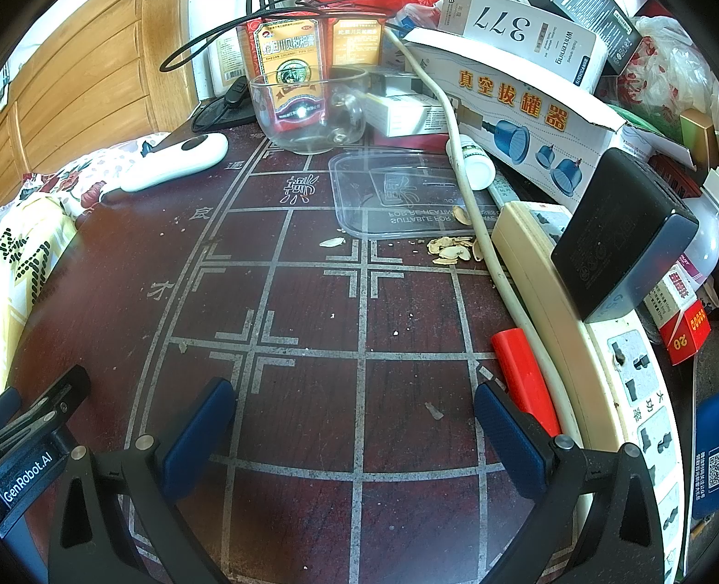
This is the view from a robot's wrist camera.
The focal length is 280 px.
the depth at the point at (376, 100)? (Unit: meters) 0.228 meters
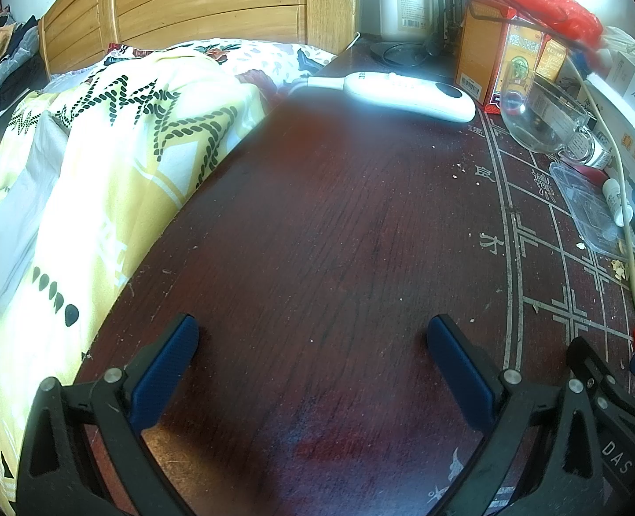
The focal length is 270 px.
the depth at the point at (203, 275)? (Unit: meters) 0.141 meters
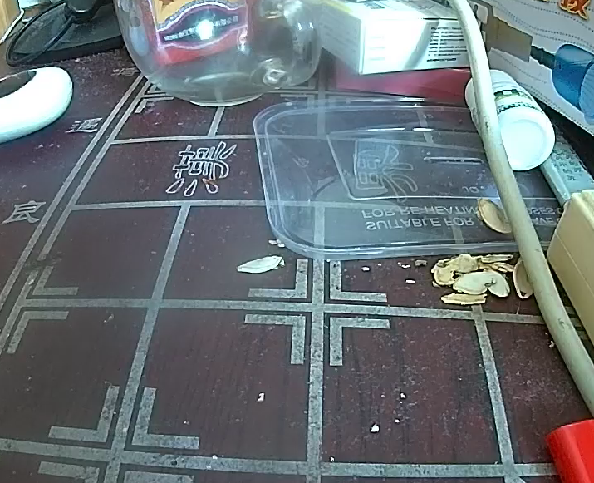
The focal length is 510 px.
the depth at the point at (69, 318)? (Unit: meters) 0.164 meters
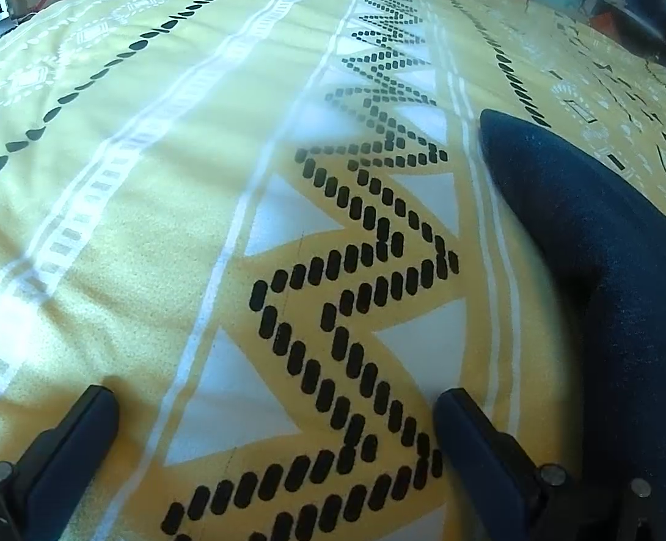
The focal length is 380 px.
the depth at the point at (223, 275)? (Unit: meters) 0.118 meters
